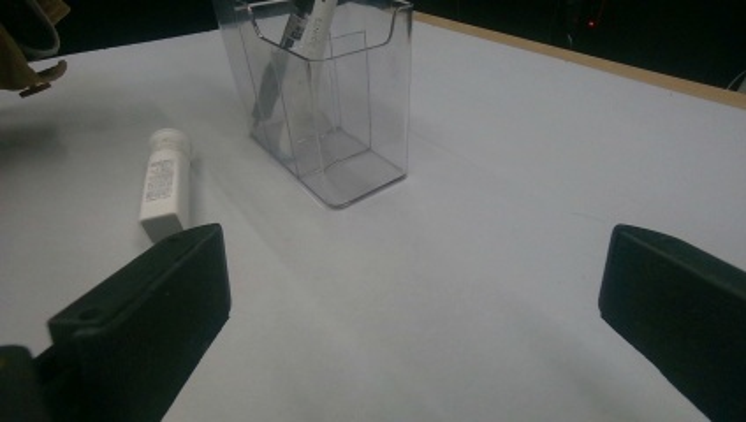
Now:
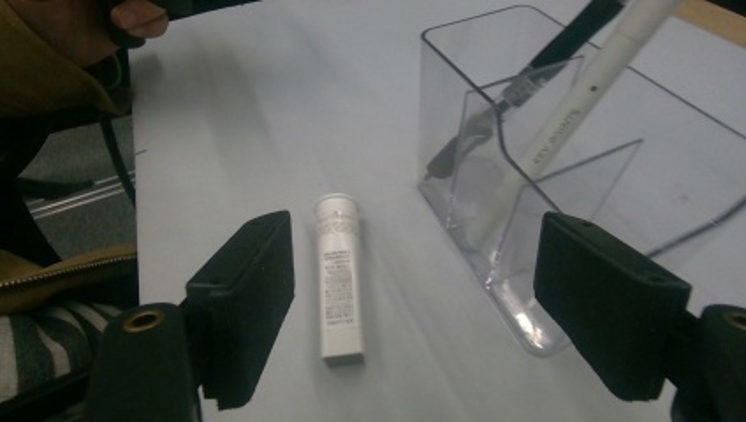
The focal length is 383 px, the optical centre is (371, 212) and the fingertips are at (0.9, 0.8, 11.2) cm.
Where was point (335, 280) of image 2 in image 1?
[158, 176]
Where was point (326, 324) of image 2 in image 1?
[145, 201]
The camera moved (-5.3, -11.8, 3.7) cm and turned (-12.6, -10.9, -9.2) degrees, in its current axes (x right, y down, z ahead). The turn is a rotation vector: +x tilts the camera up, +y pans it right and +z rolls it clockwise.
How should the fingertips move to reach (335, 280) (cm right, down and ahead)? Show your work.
In image 1: (158, 176)
Lens distortion: small
With the camera's turn undone = (158, 176) rotated by (12.6, 10.9, 9.2) degrees = (251, 67)
Disparity in y = 67 - 280 = -213 px
Pixels from centre = 67 - 212 = -145 px
Depth = (focal length × move down - pixels from centre × move ahead) / disparity = (383 × (-11.8) - (-145) × 3.7) / (-213) = (-4519.4 - (-536.5)) / (-213) = -3982.9 / (-213) = 18.7 cm
Right of the camera = (x - centre x) × depth / focal length = (335 - 371) × 18.7 / 383 = -1.8 cm
Down from the camera = (y - centre y) × depth / focal length = (280 - 212) × 18.7 / 383 = 3.3 cm
From the fingertips = (right, down, depth) - fingertips = (-1.8, 3.3, 18.7) - (0.9, 0.8, 11.2) = (-2.7, 2.5, 7.5) cm
Between the fingers? no
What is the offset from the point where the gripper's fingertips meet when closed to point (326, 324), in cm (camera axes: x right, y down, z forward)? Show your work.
In image 1: (145, 201)
Lens distortion: small
With the camera's turn undone = (145, 201) rotated by (12.6, 10.9, 9.2) degrees = (238, 90)
Disparity in y = 90 - 324 = -234 px
Pixels from centre = 90 - 212 = -122 px
Depth = (focal length × move down - pixels from centre × move ahead) / disparity = (383 × (-11.8) - (-122) × 3.7) / (-234) = (-4519.4 - (-451.4)) / (-234) = -4068 / (-234) = 17.4 cm
Right of the camera = (x - centre x) × depth / focal length = (326 - 371) × 17.4 / 383 = -2.0 cm
Down from the camera = (y - centre y) × depth / focal length = (324 - 212) × 17.4 / 383 = 5.1 cm
From the fingertips = (right, down, depth) - fingertips = (-2.0, 5.1, 17.4) - (0.9, 0.8, 11.2) = (-2.9, 4.3, 6.2) cm
Between the fingers? no
